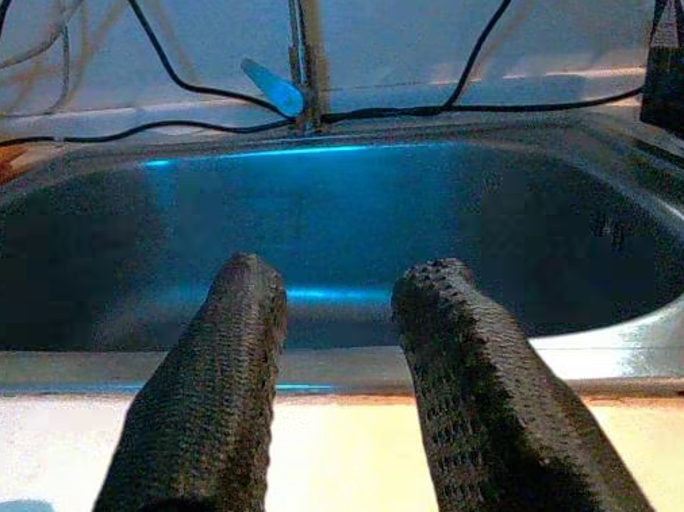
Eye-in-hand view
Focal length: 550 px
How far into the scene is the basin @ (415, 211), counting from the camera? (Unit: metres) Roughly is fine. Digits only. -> 0.51
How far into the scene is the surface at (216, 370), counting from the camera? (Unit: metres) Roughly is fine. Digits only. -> 0.07
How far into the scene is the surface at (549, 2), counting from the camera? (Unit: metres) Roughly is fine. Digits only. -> 0.53
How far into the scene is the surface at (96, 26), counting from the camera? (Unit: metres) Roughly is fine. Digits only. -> 0.56
